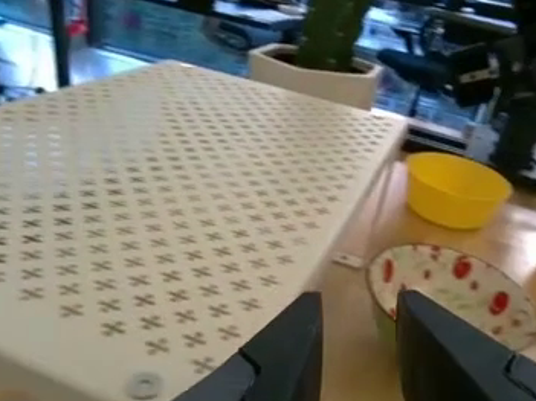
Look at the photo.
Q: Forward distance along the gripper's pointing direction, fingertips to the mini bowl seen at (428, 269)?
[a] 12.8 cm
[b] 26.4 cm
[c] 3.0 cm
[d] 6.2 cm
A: b
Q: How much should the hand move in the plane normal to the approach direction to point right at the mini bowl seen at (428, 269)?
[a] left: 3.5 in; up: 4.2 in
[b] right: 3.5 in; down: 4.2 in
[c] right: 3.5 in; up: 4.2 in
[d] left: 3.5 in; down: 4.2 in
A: b
